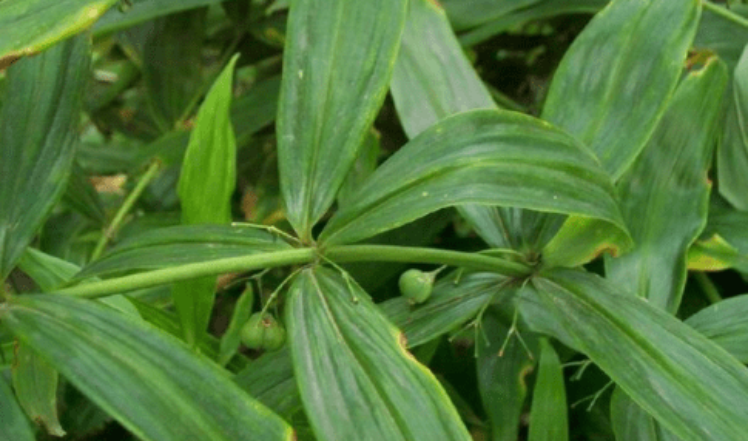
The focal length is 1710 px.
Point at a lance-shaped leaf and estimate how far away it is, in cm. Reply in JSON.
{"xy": [480, 175], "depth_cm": 33.4}
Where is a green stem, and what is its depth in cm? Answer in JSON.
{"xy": [295, 259], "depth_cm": 33.5}
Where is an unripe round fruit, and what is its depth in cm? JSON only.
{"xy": [262, 332], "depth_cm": 35.0}
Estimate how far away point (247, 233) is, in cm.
34.2
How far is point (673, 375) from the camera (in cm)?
32.4
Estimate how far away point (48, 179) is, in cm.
34.7
